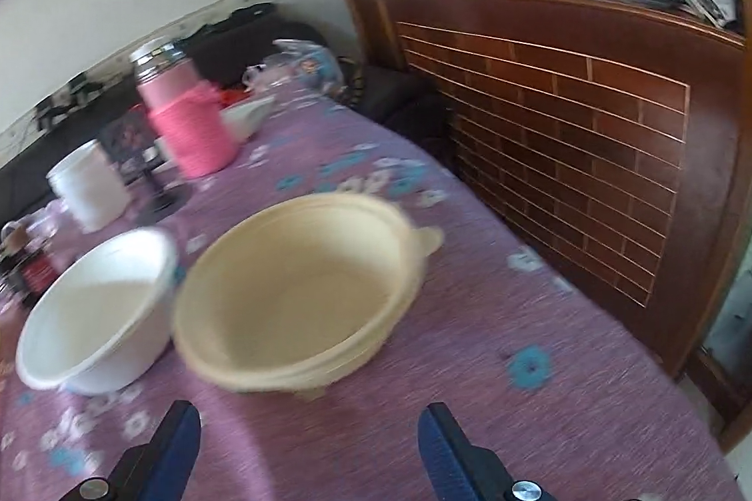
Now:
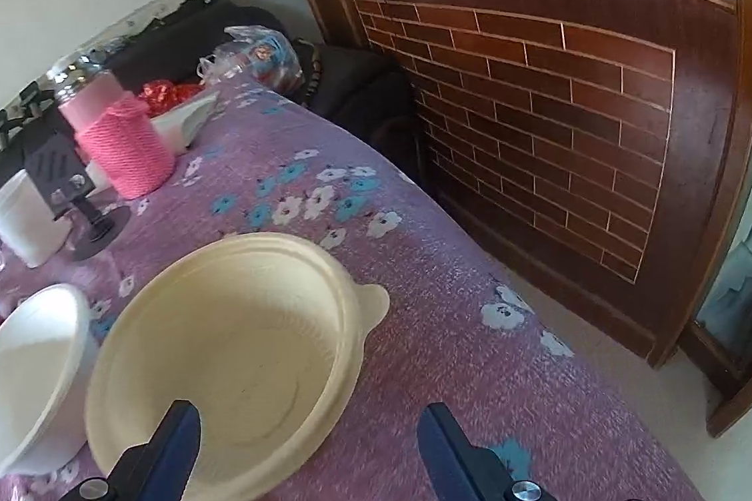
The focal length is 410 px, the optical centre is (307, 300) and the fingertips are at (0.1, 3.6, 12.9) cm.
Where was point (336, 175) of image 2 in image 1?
[391, 163]
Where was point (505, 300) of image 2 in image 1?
[526, 254]
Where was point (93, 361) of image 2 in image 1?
[176, 290]
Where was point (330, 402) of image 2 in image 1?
[389, 312]
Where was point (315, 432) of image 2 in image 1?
[376, 331]
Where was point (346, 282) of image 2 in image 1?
[407, 226]
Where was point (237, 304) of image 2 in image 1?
[307, 251]
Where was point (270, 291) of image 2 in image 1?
[339, 240]
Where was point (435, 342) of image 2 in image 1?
[473, 277]
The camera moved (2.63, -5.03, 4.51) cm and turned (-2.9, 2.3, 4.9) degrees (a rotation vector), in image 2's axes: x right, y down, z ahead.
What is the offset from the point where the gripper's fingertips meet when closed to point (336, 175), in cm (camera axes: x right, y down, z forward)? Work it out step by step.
Match in image 1: (391, 163)
Lens distortion: too large to triangulate
Estimated depth ≈ 28.1 cm
Right of the camera ≈ 2.1 cm
Down from the camera ≈ -8.9 cm
From the fingertips = (right, down, depth) − fingertips = (2.1, -8.9, 28.1) − (0.1, 3.6, 12.9) = (2.0, -12.5, 15.2) cm
Between the fingers? no
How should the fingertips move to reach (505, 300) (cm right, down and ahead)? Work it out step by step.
Match in image 1: (526, 254)
Lens distortion: too large to triangulate
Estimated depth ≈ 17.7 cm
Right of the camera ≈ 9.3 cm
Down from the camera ≈ 0.0 cm
From the fingertips = (right, down, depth) − fingertips = (9.3, 0.0, 17.7) − (0.1, 3.6, 12.9) = (9.2, -3.6, 4.8) cm
Between the fingers? no
